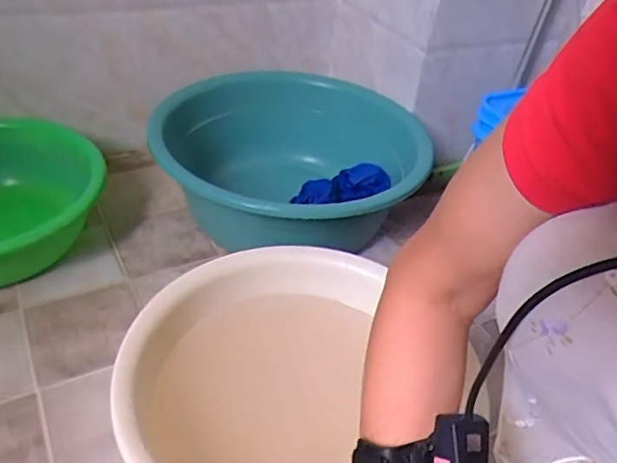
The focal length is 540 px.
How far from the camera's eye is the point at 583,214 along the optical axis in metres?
0.272

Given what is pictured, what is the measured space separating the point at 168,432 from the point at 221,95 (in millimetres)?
632

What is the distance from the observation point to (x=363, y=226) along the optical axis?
2.979 ft

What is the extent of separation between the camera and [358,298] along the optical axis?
728 millimetres

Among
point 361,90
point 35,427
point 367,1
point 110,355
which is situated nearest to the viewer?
point 35,427

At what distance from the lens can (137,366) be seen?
22.48 inches

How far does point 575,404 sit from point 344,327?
1.455 feet

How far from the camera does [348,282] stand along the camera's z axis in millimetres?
729

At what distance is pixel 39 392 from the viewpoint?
2.199 ft

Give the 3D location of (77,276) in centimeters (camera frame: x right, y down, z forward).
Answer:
(-35.2, 6.8, 82.0)

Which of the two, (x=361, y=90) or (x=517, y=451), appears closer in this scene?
(x=517, y=451)

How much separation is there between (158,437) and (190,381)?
0.070 metres

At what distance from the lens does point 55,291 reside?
31.03 inches

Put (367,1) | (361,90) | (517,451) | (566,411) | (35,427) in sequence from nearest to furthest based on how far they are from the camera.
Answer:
(566,411) < (517,451) < (35,427) < (367,1) < (361,90)

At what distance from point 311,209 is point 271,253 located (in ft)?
0.267

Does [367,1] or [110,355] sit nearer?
[110,355]

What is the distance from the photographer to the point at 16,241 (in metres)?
0.703

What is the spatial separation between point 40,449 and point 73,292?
0.813ft

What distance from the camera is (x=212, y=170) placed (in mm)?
1028

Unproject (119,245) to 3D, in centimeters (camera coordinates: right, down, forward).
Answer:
(-31.4, 2.4, 89.4)

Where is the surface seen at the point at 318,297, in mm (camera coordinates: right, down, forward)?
(13, 88, 725)

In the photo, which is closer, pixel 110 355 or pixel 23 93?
pixel 110 355

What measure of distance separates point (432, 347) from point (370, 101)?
0.845 metres
